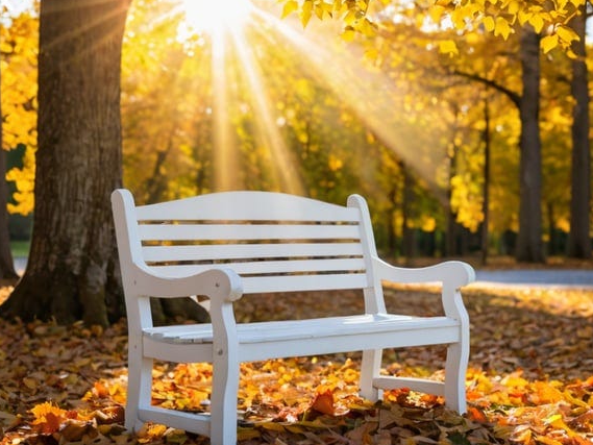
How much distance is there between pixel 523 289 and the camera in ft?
49.0

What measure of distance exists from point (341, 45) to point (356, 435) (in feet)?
60.5

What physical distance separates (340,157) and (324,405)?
23976 millimetres

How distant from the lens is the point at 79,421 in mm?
4418

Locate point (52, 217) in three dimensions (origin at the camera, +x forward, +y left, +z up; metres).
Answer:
(8.20, 2.11, 0.05)

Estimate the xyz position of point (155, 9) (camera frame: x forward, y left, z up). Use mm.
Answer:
(17050, 2539, 3838)

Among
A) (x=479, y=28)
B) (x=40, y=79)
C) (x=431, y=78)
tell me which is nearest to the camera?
(x=40, y=79)

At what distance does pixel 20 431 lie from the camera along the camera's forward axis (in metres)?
4.37

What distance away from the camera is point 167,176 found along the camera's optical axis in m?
28.6

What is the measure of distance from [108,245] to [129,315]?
13.4 feet

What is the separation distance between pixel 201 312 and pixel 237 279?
4.99 metres

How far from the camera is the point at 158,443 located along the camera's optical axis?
3.98 m

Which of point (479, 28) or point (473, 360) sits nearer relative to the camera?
point (473, 360)

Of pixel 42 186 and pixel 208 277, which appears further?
pixel 42 186

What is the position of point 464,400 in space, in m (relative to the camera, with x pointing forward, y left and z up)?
(4.70, -0.83, -0.89)

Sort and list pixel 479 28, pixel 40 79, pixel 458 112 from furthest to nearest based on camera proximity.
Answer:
pixel 458 112, pixel 479 28, pixel 40 79

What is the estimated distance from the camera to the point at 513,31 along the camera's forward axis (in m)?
5.92

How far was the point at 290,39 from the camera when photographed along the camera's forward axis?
2311 cm

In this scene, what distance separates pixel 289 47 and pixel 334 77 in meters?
1.39

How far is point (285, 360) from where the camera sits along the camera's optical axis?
7.05 metres

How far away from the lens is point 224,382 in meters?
3.76

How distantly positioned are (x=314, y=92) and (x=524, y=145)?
22.6ft

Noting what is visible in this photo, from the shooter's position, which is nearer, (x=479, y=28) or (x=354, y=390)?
(x=354, y=390)
